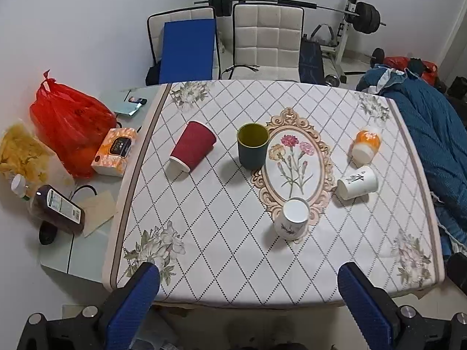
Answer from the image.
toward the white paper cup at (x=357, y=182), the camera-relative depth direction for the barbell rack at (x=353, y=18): closer
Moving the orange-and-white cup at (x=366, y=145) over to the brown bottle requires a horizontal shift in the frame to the left.
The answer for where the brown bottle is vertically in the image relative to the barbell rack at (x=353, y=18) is down.
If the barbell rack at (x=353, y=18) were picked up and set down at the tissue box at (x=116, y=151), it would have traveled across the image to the left.
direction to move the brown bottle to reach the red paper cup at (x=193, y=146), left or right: right
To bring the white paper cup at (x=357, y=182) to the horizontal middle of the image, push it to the left.
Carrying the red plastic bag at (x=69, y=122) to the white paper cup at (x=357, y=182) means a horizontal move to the right in the frame.
